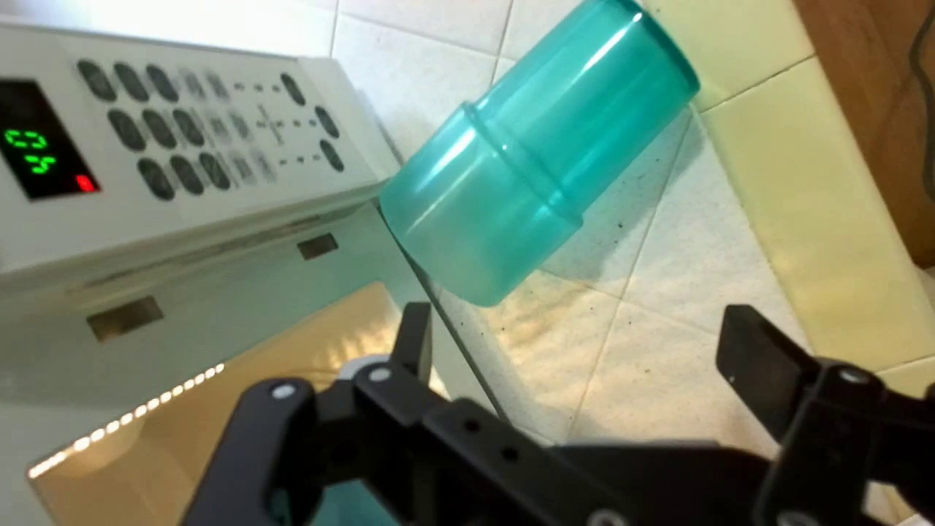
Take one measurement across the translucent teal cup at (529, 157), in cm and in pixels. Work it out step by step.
Physical span ≈ 14.3 cm
Endpoints: (418, 263), (663, 32)
Apparent span = √((663 - 418)² + (263 - 32)²) = 337 px
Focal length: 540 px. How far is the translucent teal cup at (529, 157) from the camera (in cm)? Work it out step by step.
Depth = focal length × physical span / apparent span = 540 × 14.3 / 337 = 22.9 cm
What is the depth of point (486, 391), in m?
0.36
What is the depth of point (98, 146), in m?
0.17
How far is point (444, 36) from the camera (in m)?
0.31
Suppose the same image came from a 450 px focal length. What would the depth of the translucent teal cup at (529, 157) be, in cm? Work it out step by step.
Depth = focal length × physical span / apparent span = 450 × 14.3 / 337 = 19.1 cm
